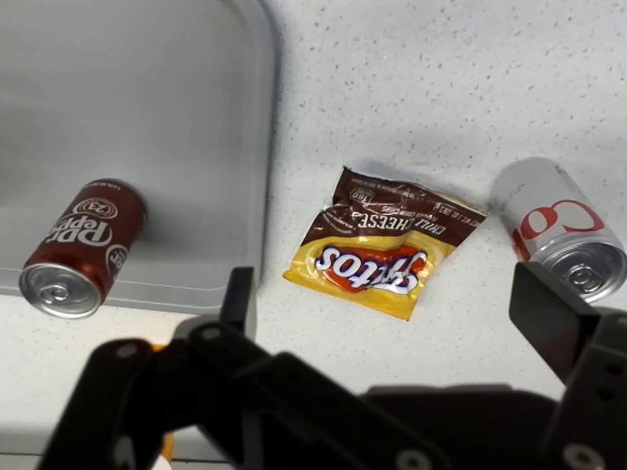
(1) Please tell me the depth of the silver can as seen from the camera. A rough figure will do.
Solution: Around 293 mm.
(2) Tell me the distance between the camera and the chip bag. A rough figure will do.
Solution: Around 375 mm.
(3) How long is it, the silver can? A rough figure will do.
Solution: Around 114 mm.
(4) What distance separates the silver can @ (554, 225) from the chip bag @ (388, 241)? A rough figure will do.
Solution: Around 120 mm.
